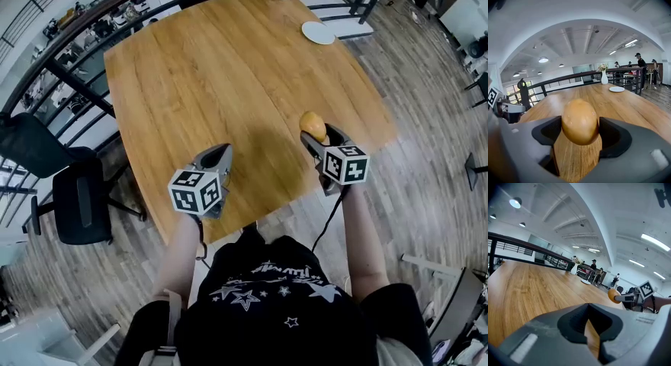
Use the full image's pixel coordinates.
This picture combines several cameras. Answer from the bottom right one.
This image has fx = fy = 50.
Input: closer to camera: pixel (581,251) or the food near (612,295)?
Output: The food near (612,295).
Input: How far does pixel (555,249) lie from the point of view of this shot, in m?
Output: 5.677 meters.
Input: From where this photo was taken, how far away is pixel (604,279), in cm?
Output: 481.7 centimeters.
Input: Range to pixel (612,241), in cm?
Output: 226.8 centimeters.
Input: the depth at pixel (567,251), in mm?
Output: 6114 millimeters.
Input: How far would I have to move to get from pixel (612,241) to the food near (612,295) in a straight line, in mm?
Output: 3194 millimeters.
